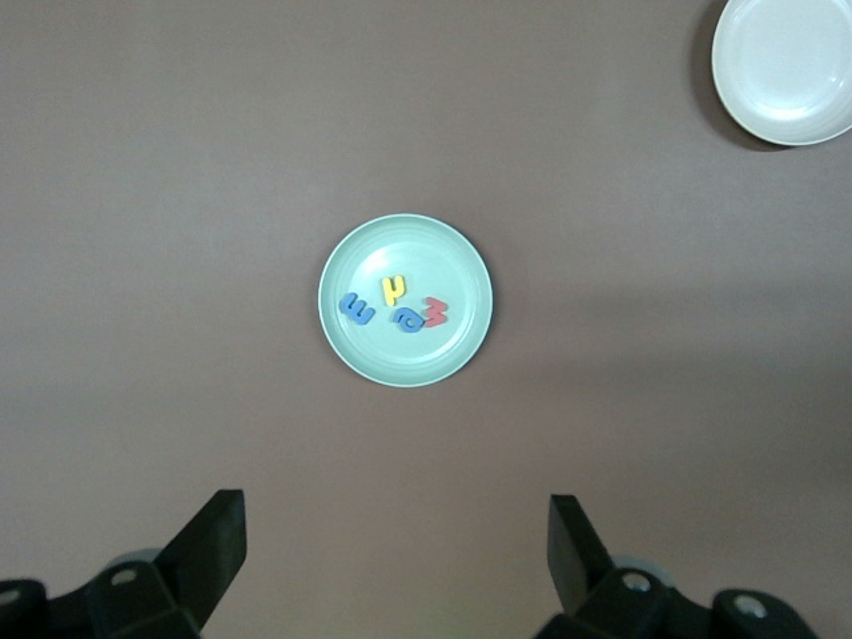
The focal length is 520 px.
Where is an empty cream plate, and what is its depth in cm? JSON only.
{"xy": [786, 113], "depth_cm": 57.5}
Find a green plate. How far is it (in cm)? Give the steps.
Position in the image: (400, 361)
Edges: (318, 300), (493, 300)
Size in pixels = 493 − 318 = 175 px
Actual size ≈ 20.1 cm
Depth = focal length × actual size / size in pixels = 520 × 20.1 / 175 = 59.7 cm
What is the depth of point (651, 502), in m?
0.653
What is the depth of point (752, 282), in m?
0.613
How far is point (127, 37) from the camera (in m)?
0.580
